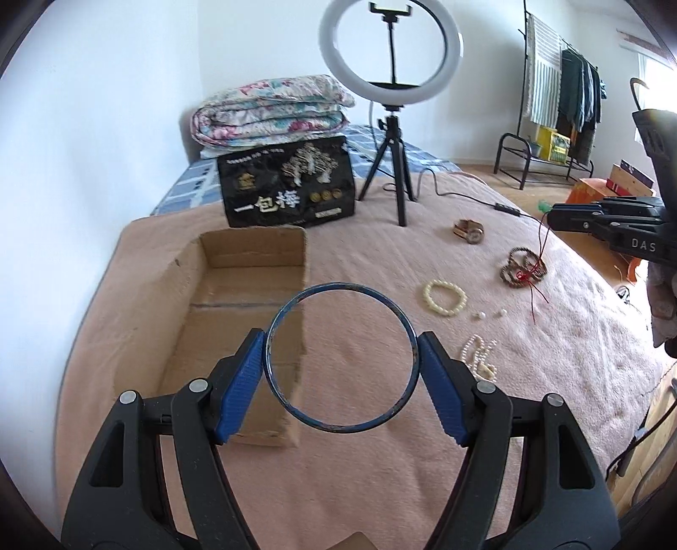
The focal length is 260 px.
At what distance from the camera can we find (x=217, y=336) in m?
0.270

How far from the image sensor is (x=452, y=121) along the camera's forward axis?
167.0cm

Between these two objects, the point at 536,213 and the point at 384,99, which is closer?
the point at 384,99

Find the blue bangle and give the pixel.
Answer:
(342, 358)

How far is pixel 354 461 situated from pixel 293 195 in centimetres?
40.0

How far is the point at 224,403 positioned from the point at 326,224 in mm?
423

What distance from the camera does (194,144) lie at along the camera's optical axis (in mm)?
1037

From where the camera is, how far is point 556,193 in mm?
1593

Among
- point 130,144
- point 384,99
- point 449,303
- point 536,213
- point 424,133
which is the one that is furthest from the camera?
point 424,133

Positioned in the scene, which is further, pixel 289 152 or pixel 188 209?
pixel 188 209

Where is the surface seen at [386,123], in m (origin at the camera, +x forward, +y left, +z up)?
(0.421, -0.085, 0.261)

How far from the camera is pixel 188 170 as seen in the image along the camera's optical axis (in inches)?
35.40

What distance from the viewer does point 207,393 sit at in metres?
0.067

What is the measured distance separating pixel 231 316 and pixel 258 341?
0.216 m

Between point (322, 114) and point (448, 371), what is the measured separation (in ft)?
4.006

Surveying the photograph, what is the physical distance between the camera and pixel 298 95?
929 millimetres

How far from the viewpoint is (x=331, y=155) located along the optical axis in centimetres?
43.8

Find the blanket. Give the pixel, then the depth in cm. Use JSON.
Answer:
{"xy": [339, 487], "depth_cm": 15.7}

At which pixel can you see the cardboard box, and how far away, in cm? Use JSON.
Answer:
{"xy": [237, 313], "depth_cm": 29.7}

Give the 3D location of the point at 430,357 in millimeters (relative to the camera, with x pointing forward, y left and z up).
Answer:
(96, -36, -36)
